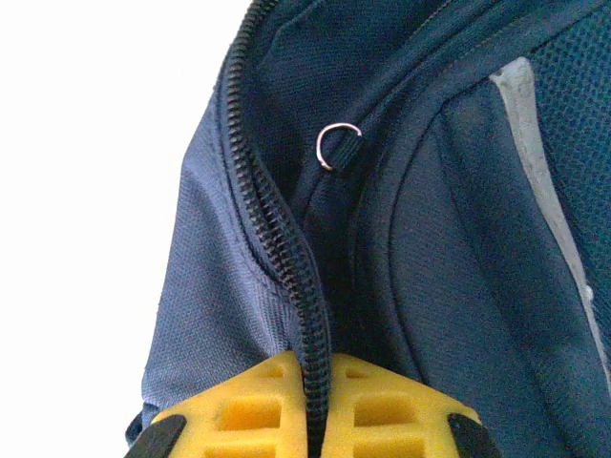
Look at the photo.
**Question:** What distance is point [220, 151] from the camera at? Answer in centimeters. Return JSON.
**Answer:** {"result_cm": 7}

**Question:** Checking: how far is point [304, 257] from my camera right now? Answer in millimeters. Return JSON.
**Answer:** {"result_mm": 72}

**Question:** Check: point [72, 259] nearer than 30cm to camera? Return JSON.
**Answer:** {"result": true}

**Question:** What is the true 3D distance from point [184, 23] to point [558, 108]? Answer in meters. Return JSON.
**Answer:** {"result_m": 0.11}

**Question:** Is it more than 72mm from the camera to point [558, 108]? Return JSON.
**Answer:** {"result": true}

